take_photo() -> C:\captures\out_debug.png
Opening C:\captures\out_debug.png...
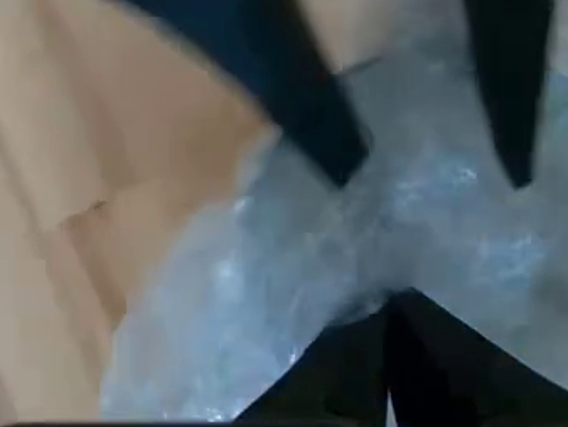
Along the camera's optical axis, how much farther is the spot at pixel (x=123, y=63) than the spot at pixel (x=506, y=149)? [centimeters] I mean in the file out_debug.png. 13.8 centimetres
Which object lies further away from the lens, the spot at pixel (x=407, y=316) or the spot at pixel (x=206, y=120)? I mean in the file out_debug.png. The spot at pixel (x=206, y=120)
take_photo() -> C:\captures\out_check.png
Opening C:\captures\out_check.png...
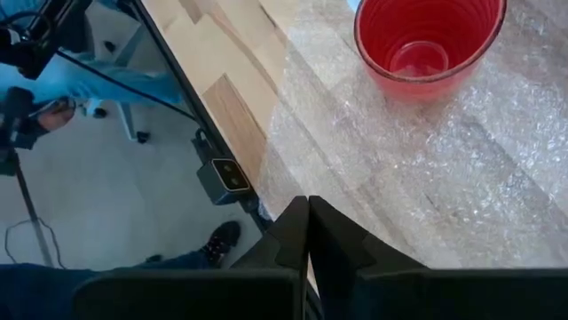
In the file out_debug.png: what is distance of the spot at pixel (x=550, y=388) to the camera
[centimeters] 6.2 centimetres
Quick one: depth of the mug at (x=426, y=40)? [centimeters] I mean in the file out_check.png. 27.3 centimetres
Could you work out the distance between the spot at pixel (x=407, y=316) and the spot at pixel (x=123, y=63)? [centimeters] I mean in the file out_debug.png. 19.0 centimetres
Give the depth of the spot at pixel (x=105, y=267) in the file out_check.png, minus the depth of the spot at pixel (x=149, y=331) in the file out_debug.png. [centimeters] 128.1 centimetres
